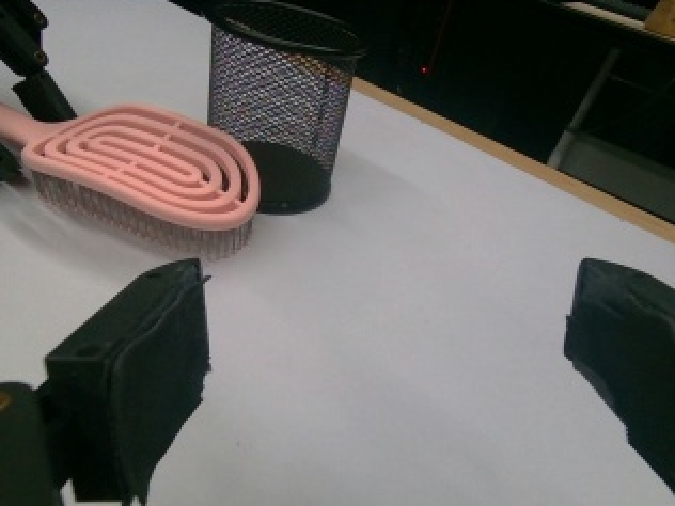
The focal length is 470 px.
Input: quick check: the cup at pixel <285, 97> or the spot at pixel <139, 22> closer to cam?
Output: The cup at pixel <285, 97>, I think.
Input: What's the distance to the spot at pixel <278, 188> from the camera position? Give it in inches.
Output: The depth is 10.7 in.
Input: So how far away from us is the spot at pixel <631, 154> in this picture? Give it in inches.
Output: It's 60.2 in away.
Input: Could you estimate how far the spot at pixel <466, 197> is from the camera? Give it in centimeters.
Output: The depth is 35.1 cm.
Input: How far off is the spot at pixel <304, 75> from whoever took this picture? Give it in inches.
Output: Maybe 9.1 in.
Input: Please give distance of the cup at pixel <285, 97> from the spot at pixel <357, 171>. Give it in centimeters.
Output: Roughly 11.9 cm in a straight line.
